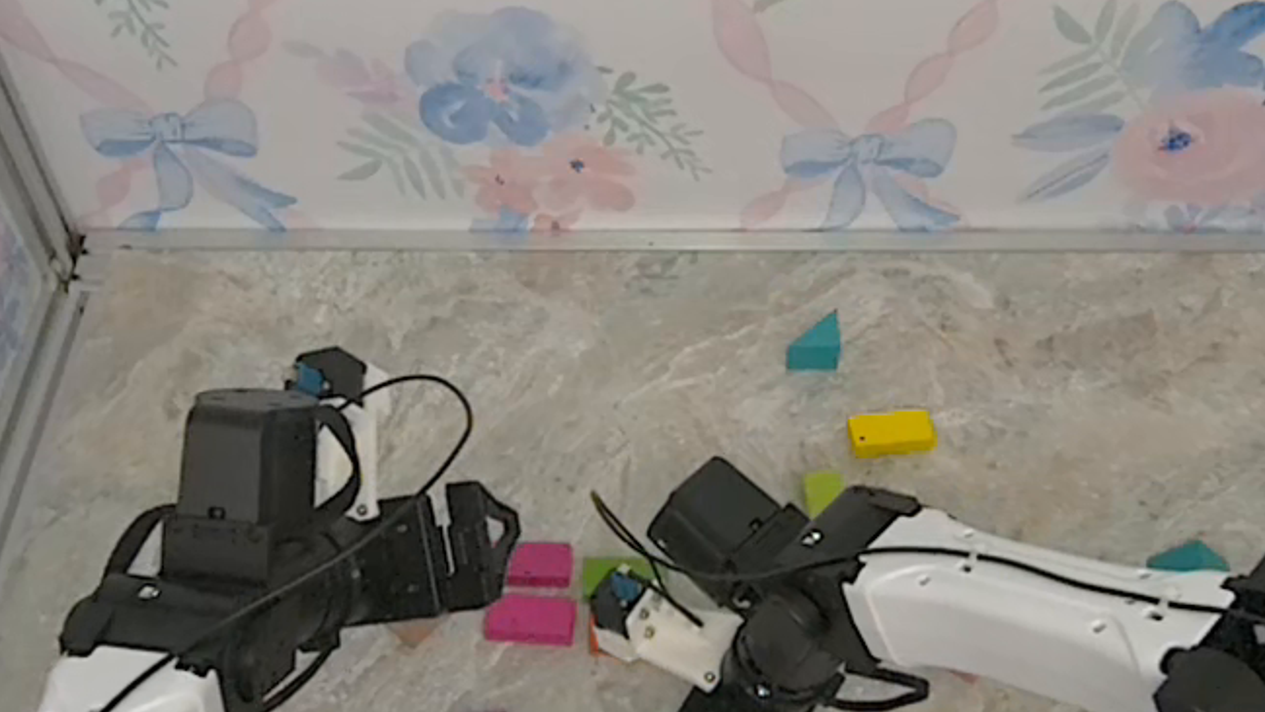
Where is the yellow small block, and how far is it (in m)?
(874, 437), 1.098 m
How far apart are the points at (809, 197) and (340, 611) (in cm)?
65.3
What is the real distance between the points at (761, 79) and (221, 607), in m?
0.685
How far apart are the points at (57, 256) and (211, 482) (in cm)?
70.2
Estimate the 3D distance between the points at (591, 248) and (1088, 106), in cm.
42.3
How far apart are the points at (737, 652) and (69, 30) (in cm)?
70.9
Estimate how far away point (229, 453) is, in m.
0.648
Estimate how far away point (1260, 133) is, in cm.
119.5
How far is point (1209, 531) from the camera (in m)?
1.057
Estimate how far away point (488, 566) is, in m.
0.767
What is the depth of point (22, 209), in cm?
120.7
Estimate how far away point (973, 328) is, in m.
1.182
